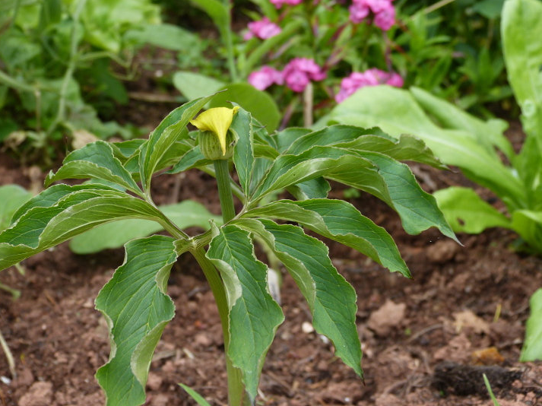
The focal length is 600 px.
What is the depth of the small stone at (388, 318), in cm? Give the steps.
Opposite edges: (372, 330), (404, 303)
Actual span ≈ 13.0 cm
Apparent span = √((404 − 372)² + (330 − 303)²) = 42 px
Depth = focal length × actual span ÷ apparent span = 600 × 13.0 ÷ 42 = 185.7 cm
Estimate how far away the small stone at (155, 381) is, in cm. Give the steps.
Opposite edges: (156, 374), (150, 389)
Actual span ≈ 4.5 cm
Apparent span = √((156 − 150)² + (389 − 374)²) = 16 px
Depth = focal length × actual span ÷ apparent span = 600 × 4.5 ÷ 16 = 168.8 cm
